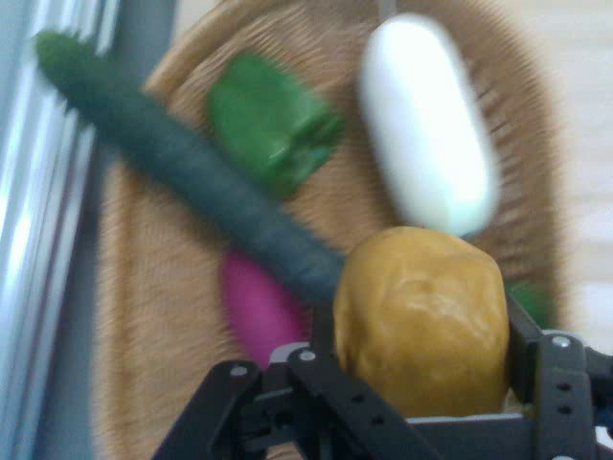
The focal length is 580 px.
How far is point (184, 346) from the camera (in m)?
0.378
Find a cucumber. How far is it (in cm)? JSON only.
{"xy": [158, 146], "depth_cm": 34.0}
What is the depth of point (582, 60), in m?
0.363
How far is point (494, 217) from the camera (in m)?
0.345
